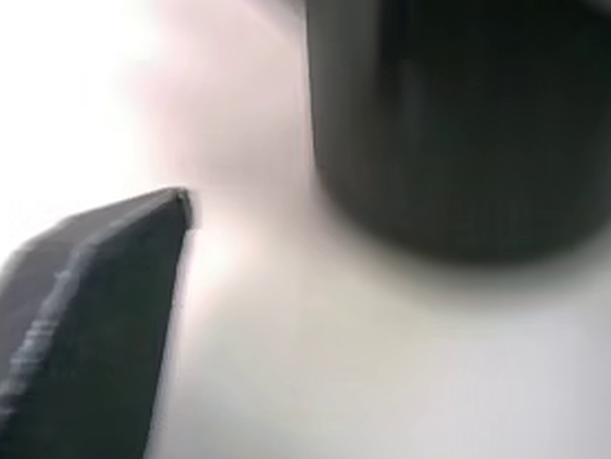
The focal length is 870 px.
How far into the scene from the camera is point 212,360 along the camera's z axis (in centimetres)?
10.0

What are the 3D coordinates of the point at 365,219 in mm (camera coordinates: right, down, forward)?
(7, -1, 108)

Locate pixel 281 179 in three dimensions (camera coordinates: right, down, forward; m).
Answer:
(-0.003, -0.007, 0.117)

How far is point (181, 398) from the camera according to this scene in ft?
0.318

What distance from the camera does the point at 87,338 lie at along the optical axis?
2.97 inches

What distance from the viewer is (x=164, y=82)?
0.129 m

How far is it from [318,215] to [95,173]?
31 mm

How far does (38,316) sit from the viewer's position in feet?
0.231

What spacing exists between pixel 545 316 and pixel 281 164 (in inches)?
1.61

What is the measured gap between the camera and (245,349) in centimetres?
10.1

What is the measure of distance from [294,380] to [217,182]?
32 mm

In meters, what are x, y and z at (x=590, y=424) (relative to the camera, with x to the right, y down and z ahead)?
(0.030, 0.021, 0.091)

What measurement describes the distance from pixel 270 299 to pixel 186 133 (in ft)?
0.100

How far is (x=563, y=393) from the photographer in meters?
0.094

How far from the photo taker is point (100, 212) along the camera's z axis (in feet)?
0.300

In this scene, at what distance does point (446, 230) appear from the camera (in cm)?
10.3
